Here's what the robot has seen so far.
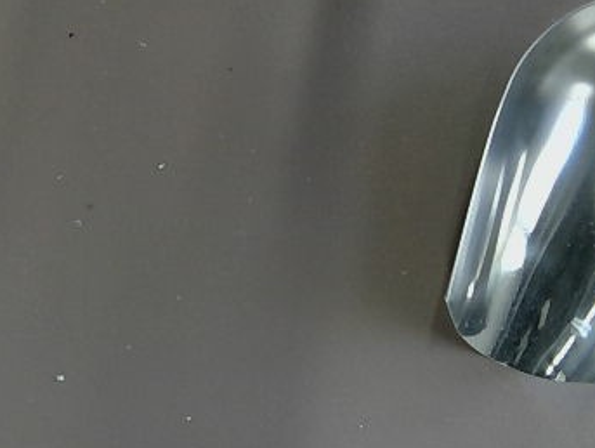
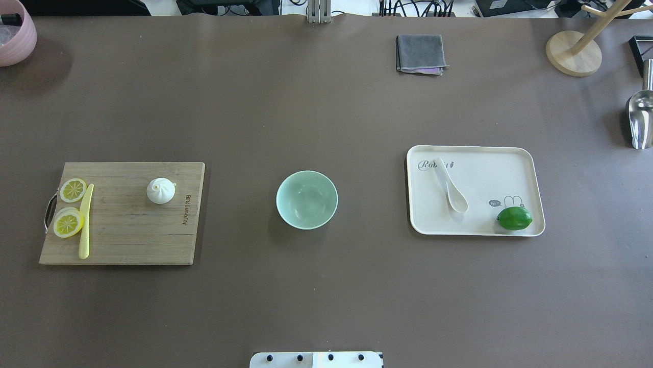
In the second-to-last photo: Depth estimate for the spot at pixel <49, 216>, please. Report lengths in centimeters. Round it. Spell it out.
Thirty-three centimetres
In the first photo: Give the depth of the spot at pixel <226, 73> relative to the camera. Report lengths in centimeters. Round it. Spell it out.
Thirty-three centimetres
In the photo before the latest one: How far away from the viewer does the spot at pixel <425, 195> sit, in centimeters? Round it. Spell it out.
Thirty-three centimetres
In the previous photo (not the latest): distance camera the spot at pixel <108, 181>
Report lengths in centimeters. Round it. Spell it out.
Thirty-three centimetres
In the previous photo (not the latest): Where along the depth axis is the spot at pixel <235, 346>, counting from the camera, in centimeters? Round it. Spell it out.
Thirty-three centimetres
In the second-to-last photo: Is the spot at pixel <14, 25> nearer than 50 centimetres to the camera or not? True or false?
True
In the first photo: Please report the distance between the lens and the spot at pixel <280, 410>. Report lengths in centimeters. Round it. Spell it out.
Thirty-two centimetres
